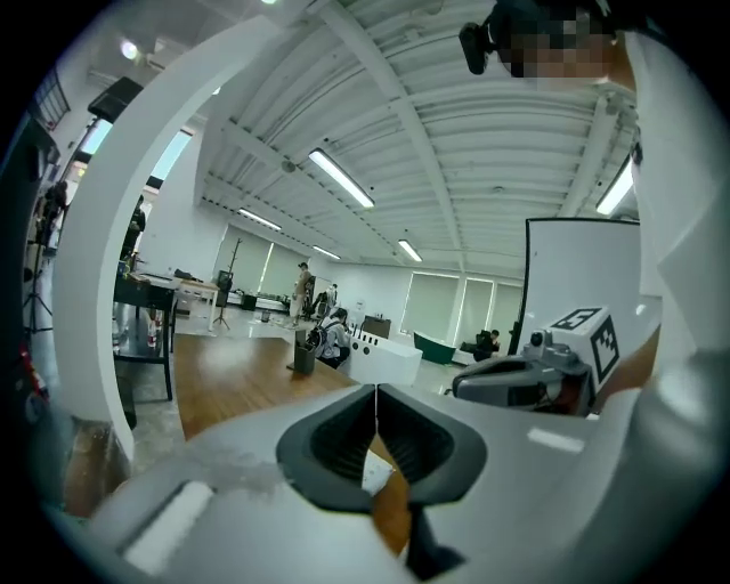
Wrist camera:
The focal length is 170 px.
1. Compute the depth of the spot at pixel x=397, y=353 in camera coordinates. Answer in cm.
213.6 cm
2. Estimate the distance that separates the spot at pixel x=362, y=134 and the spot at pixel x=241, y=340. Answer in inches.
88.6 in
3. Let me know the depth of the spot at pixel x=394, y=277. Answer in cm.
476.4 cm
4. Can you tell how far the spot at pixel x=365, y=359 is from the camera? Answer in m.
2.280 m
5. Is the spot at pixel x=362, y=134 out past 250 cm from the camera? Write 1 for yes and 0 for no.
0
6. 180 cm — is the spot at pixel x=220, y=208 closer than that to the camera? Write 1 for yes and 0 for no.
0
